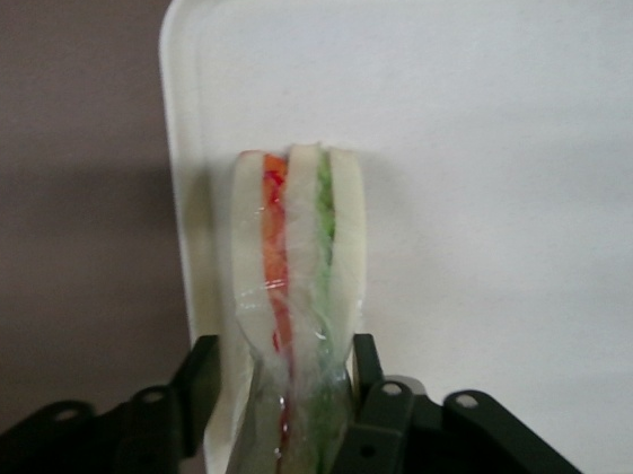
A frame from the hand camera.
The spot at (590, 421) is 0.0 centimeters above the work surface.
